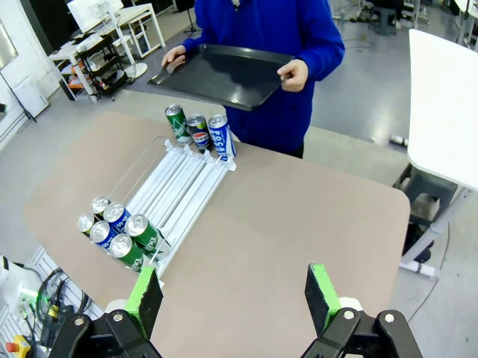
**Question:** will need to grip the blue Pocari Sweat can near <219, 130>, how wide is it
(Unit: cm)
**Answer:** 5.1 cm.

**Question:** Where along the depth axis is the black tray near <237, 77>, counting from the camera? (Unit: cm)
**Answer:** 71.1 cm.

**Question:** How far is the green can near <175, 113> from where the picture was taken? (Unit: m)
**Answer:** 0.732 m.

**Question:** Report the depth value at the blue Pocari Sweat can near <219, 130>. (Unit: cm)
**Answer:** 67.7 cm.

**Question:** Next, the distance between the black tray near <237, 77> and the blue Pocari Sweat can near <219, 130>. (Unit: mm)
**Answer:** 167 mm.

